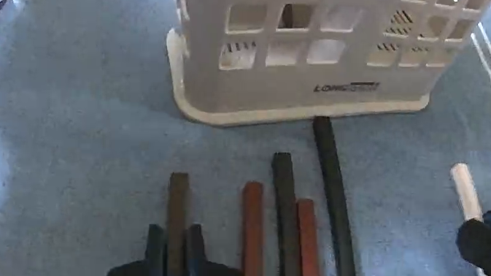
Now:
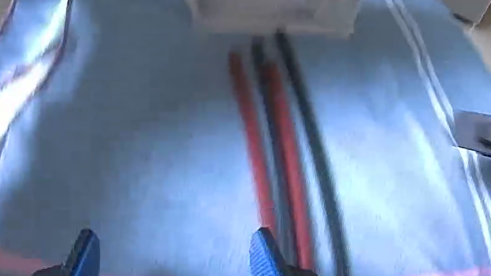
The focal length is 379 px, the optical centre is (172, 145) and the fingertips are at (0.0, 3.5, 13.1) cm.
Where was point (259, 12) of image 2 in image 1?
[289, 92]
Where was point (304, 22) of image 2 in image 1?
[361, 98]
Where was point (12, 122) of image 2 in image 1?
out of view
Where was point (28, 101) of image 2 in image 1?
out of view
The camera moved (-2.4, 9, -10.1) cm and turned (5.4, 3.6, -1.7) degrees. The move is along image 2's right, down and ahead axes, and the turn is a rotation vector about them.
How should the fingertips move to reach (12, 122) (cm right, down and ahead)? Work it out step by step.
In image 1: out of view, so can't triangulate
Depth by eye ≈ 17.4 cm
Right of the camera ≈ -7.8 cm
Down from the camera ≈ -1.1 cm
Offset = (right, down, depth) − fingertips = (-7.8, -1.1, 17.4) − (0.0, 3.5, 13.1) = (-7.8, -4.6, 4.3) cm
Between the fingers? no
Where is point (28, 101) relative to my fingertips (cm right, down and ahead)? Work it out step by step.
In image 1: out of view, so can't triangulate
Depth by eye ≈ 18.5 cm
Right of the camera ≈ -7.4 cm
Down from the camera ≈ -2.3 cm
Offset = (right, down, depth) − fingertips = (-7.4, -2.3, 18.5) − (0.0, 3.5, 13.1) = (-7.4, -5.8, 5.4) cm
Between the fingers? no
